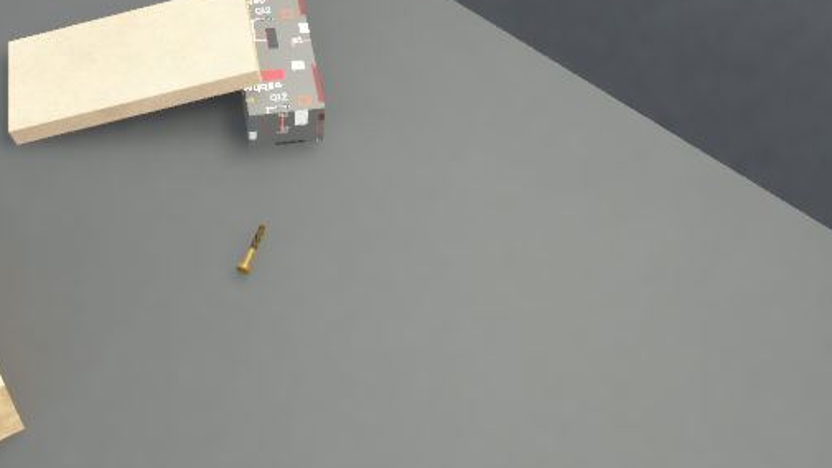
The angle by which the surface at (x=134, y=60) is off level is 12 degrees.
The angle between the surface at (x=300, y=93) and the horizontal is 0 degrees.
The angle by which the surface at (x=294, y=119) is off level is 89 degrees.
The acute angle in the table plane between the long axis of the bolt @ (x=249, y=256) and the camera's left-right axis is 74 degrees.
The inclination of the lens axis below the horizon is 56 degrees.
